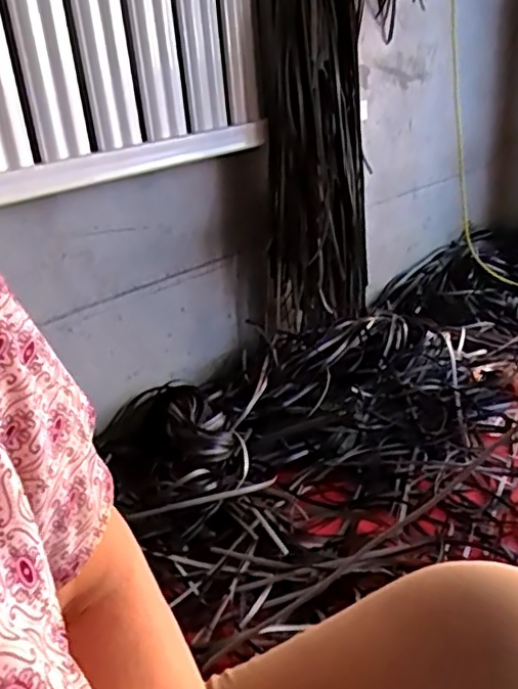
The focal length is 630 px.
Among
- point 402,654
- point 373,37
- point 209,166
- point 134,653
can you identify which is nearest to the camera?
point 134,653

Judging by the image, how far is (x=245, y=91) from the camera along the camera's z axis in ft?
4.092

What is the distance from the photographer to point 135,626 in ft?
1.035

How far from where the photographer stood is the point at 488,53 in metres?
2.032

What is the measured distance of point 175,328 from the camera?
1.398 meters

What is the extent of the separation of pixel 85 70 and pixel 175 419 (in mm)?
635

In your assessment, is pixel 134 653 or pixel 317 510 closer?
pixel 134 653

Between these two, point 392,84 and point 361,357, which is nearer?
point 361,357

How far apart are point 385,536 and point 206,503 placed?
1.031ft

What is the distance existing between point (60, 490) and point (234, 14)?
1166 mm

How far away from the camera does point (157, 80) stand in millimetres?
1126

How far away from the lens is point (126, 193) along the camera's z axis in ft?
4.009

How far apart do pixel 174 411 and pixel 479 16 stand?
1683 mm

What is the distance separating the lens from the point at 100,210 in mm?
1222

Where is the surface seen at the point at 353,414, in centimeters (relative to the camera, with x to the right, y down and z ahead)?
(19.4, 14.3, 128.6)

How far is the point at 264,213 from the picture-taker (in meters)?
1.356

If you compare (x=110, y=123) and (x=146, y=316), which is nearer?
(x=110, y=123)

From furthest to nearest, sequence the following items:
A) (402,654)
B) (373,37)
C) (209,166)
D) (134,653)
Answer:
(373,37) > (209,166) > (402,654) > (134,653)

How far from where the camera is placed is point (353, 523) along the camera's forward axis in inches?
43.66

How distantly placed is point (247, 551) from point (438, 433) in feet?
1.631

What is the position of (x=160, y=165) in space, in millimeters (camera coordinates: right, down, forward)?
(-194, -353, 1232)

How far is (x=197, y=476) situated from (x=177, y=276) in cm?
44.6

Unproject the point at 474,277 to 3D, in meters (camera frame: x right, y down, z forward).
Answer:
(0.669, -0.208, 1.931)
